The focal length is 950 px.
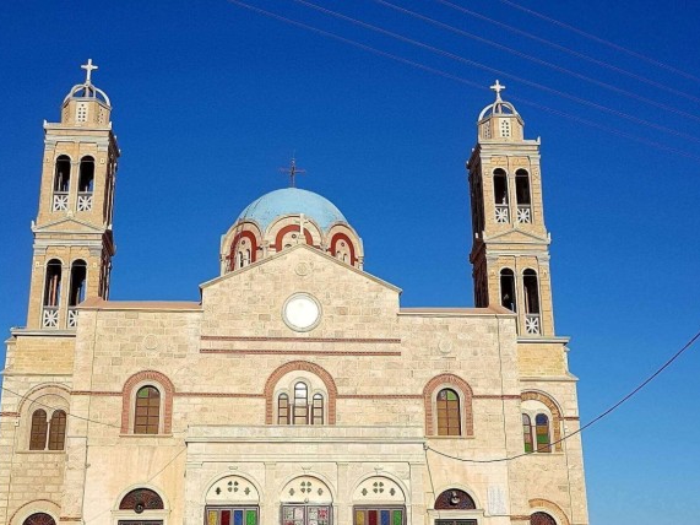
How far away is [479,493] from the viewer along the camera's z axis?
103ft

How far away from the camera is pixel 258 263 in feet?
109

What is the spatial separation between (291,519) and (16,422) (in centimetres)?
1065

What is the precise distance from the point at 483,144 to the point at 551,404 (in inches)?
446

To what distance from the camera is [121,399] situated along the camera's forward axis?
103ft

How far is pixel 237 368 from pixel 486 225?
12.4 m

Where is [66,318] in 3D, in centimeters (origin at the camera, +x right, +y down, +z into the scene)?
(-1058, 209, 3491)

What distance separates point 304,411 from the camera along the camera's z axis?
32.0 m

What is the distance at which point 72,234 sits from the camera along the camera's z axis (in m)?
36.3

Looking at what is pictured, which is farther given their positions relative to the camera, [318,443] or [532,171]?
[532,171]

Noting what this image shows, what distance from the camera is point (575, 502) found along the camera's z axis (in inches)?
1312

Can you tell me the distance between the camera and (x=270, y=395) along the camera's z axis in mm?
31756

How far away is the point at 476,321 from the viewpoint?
33478 millimetres

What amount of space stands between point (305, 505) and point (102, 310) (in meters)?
9.69

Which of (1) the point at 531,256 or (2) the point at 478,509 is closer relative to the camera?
(2) the point at 478,509

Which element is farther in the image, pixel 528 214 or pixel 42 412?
pixel 528 214

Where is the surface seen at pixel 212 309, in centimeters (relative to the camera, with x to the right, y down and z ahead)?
(-476, 164, 3260)

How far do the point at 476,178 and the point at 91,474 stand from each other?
66.7 ft

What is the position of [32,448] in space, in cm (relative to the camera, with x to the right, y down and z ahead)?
(-1103, 646, 3242)

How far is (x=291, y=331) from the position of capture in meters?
32.6

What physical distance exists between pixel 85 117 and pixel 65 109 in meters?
0.97
